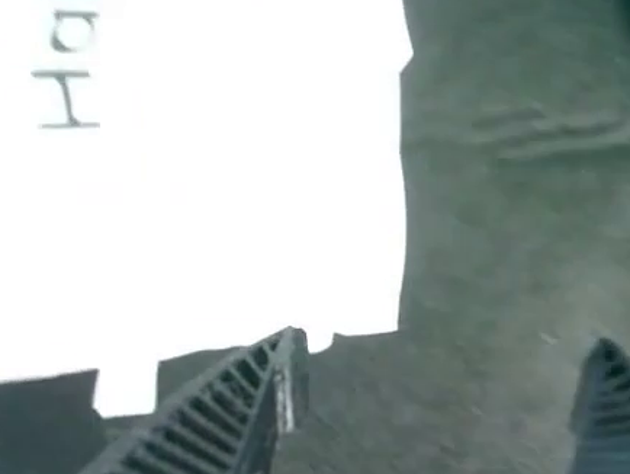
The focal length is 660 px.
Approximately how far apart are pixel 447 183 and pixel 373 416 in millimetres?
86

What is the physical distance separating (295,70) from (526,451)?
0.150m

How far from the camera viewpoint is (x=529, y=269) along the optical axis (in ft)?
0.683

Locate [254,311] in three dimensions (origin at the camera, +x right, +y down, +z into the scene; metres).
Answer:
(-0.019, 0.024, 0.212)

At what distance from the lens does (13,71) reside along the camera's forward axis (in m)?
0.199

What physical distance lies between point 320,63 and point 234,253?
2.49 inches

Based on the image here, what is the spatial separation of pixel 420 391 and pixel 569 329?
5.3 cm

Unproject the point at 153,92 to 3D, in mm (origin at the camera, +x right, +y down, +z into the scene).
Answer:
(-48, -43, 197)

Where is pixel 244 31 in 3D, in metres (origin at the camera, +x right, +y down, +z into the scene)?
(-0.021, -0.060, 0.194)

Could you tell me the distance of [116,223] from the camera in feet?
0.672

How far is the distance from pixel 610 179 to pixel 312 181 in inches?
3.52

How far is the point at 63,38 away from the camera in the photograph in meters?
0.197

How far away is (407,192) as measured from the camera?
8.06 inches

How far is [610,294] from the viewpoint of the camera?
0.208m

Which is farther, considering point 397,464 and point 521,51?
point 397,464

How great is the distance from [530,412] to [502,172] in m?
0.084

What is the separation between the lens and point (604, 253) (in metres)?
0.204

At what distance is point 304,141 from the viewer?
202 mm

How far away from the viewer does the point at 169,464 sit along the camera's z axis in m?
0.092
